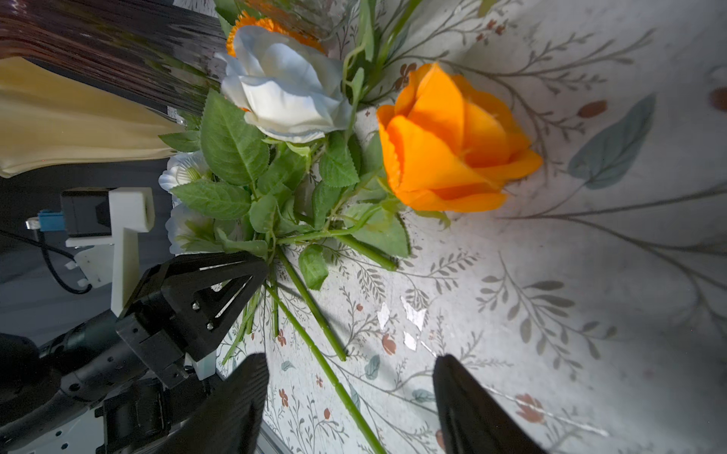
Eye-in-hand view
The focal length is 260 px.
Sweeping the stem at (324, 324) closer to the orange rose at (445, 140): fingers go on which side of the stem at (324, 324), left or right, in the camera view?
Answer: Left
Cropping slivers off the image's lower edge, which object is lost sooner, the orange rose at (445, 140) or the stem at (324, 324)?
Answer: The stem
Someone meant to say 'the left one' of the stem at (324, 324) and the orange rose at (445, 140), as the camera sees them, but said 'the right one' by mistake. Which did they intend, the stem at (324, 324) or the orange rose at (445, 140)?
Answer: The stem
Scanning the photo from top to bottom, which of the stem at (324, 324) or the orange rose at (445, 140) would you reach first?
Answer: The orange rose
